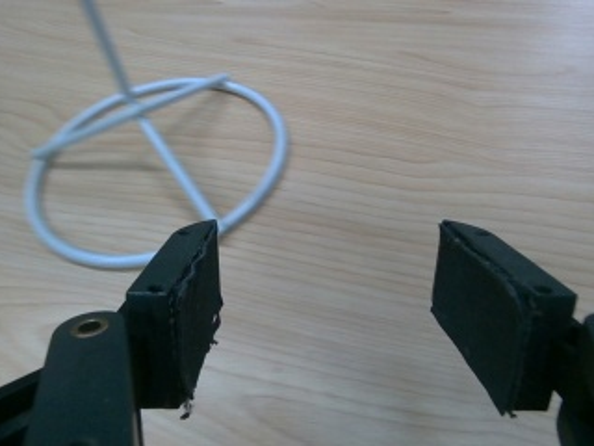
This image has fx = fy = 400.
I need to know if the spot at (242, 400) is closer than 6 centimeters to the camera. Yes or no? No.
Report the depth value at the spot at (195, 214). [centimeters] 18.6 centimeters.
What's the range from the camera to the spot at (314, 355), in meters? 0.141 meters.
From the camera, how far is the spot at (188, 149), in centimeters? 21.5 centimeters.
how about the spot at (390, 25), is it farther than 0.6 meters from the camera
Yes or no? No.
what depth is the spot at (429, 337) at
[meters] 0.141 meters.
